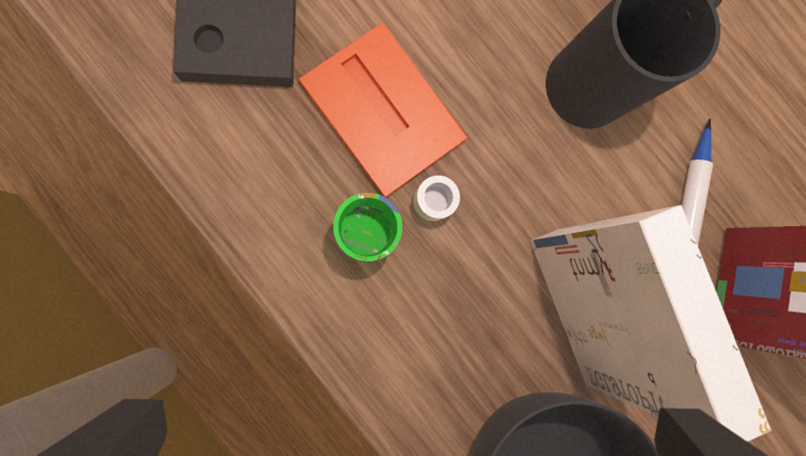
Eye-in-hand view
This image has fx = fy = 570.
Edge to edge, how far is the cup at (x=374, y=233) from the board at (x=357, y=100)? 0.8 cm.
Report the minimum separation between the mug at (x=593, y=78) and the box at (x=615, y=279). 8.3 cm.
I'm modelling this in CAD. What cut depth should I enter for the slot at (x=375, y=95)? 0.7 cm.
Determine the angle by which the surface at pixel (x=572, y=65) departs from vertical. 0°.
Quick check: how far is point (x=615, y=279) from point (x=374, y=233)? 17.0 cm.
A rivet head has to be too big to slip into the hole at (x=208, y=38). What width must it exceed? 2.1 cm.
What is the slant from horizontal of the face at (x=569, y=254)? 90°.
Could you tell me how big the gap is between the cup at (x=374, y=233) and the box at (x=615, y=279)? 10.2 cm.
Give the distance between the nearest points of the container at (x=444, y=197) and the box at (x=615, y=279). 6.5 cm.
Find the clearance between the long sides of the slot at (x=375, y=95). 1.4 cm.
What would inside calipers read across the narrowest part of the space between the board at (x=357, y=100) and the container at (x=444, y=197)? 0.8 cm.
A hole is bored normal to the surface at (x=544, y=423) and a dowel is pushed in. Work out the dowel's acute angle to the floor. 90°.
